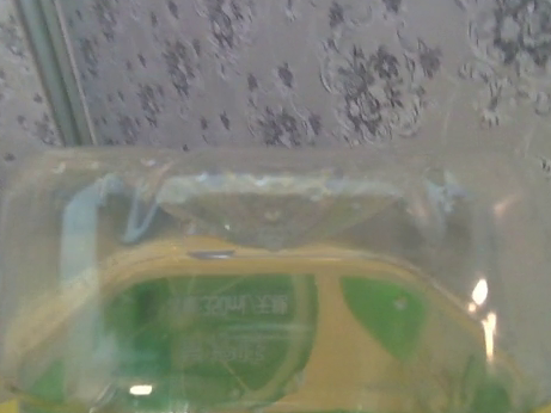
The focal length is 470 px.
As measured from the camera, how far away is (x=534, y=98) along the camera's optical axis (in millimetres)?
172

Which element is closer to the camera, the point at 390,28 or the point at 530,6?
the point at 530,6

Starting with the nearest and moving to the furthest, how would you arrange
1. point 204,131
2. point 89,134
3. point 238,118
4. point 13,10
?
point 238,118, point 204,131, point 13,10, point 89,134

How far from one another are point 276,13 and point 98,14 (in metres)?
0.248

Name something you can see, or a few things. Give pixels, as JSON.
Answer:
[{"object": "clear green-label bottle", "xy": [270, 313]}]

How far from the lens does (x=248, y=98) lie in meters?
0.308

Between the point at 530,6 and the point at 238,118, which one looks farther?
the point at 238,118

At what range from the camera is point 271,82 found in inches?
11.12

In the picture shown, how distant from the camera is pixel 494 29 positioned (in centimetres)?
17.2

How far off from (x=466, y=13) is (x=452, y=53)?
0.63 inches

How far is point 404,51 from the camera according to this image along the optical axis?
0.204 meters

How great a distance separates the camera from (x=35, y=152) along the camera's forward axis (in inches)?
23.76

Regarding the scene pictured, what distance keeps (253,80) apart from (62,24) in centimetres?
31.7

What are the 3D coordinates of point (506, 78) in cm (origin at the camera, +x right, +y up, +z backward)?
(8.6, 4.8, -17.6)

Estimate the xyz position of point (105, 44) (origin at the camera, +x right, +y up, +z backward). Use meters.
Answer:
(-0.163, 0.155, -0.439)

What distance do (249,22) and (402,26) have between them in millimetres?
104

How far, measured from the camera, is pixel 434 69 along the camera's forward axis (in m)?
0.197

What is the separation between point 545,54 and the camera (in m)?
0.163
